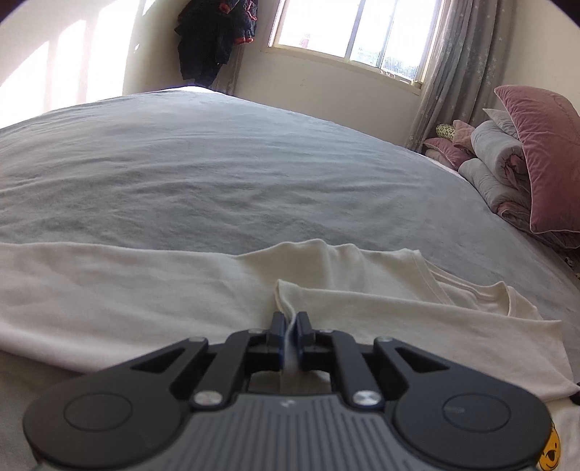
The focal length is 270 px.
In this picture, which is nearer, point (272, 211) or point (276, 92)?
point (272, 211)

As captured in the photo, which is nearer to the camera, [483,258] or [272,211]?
[272,211]

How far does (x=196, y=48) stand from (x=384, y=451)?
2.281 m

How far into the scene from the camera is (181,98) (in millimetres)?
924

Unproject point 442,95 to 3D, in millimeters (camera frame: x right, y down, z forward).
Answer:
(1204, -1251, 1586)

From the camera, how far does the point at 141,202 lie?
233 mm

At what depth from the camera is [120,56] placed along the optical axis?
1158 millimetres

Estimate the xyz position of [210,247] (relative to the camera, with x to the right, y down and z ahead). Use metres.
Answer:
(-0.061, -0.007, 0.206)

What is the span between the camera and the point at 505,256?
0.379m

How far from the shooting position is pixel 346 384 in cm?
6.6

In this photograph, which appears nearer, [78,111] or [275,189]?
[275,189]

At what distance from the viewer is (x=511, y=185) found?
64.4 centimetres

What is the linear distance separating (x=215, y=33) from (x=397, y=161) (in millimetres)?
1794

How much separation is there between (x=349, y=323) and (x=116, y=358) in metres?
0.132

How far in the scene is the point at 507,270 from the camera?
33.2 cm

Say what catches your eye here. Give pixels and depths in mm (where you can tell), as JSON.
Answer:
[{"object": "grey bed", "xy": [217, 174], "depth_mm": 324}, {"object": "window", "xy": [355, 32]}]

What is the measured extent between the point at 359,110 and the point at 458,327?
7.360 feet

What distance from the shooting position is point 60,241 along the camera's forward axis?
16.0cm
